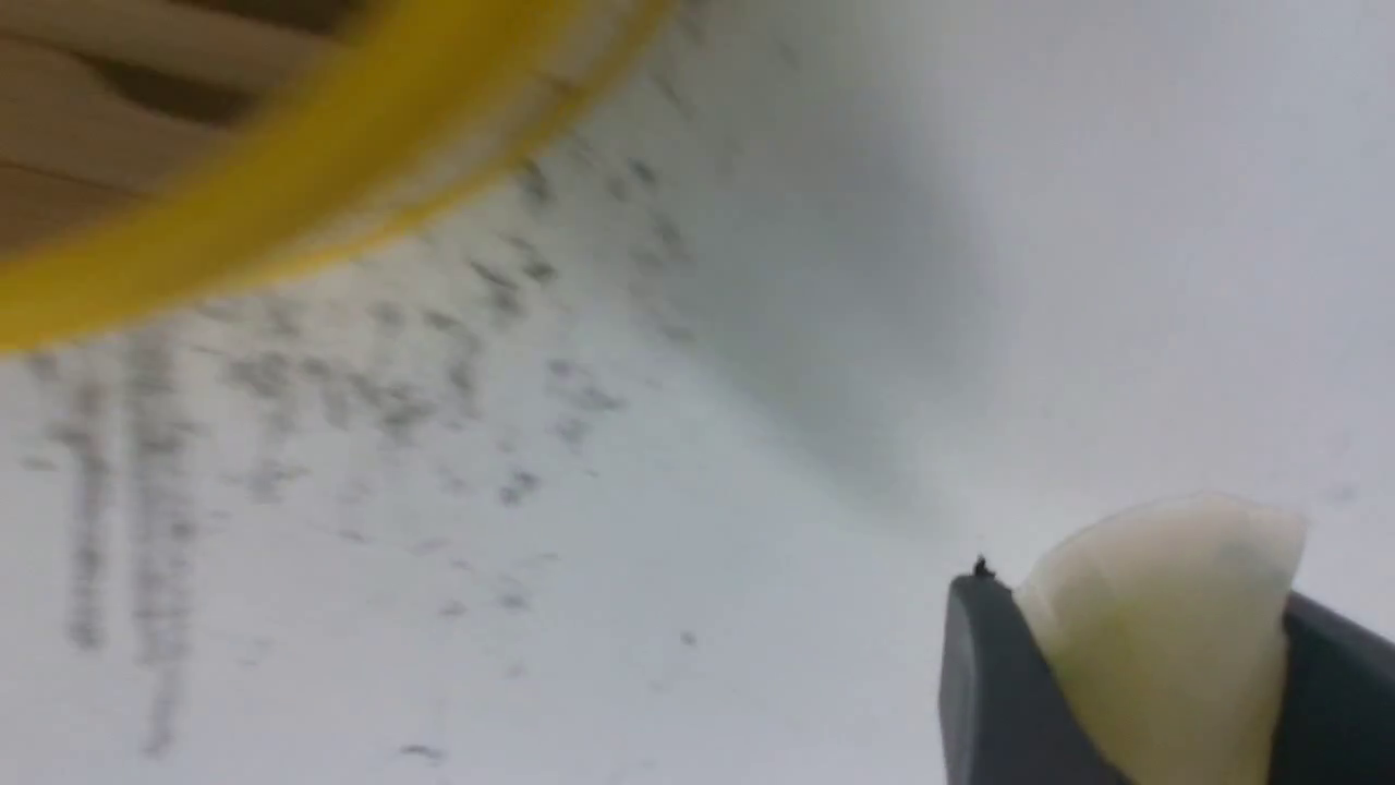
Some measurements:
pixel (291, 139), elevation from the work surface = 62 mm.
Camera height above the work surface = 148 mm.
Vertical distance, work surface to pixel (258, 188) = 60 mm.
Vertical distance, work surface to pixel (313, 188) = 61 mm.
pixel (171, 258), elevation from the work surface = 56 mm.
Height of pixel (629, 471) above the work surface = 0 mm.
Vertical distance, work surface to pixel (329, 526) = 0 mm.
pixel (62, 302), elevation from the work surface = 55 mm.
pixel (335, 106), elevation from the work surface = 63 mm.
